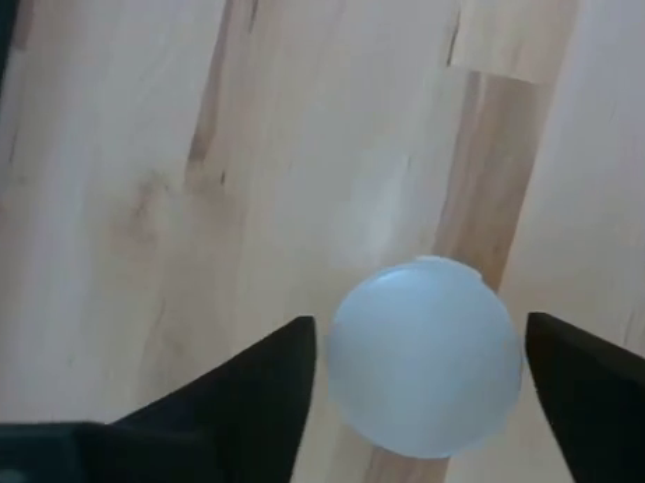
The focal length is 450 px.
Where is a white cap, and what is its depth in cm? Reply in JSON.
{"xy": [423, 344], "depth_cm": 10.1}
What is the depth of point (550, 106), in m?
0.158
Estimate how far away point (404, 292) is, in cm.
10.2
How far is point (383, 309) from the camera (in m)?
0.103
